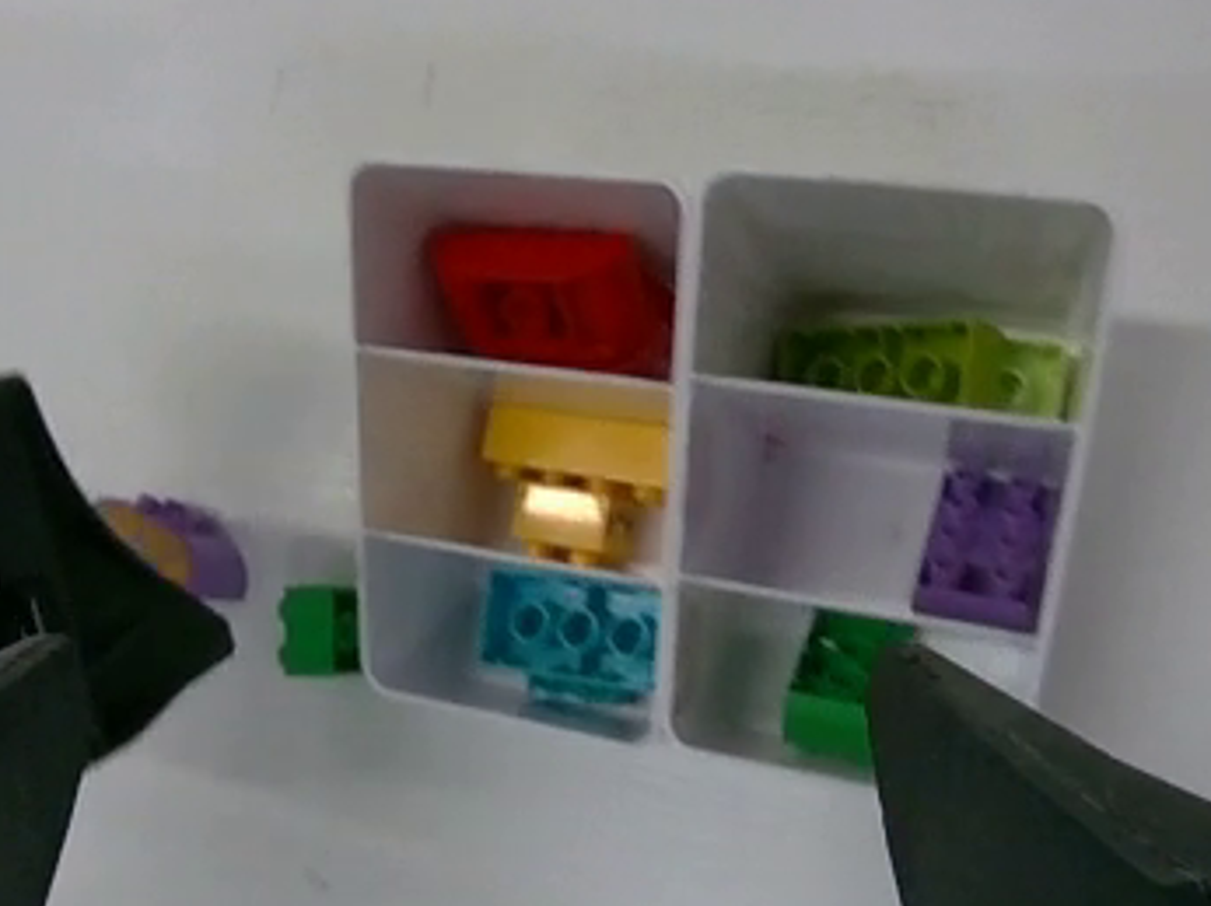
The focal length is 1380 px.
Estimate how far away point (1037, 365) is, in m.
0.41
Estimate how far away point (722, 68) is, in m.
0.47
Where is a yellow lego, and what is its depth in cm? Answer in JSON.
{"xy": [582, 470], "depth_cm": 43.7}
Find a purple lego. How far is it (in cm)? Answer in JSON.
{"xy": [988, 550], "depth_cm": 38.6}
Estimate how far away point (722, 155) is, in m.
0.47
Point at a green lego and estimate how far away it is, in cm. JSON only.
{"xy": [320, 613], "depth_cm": 47.1}
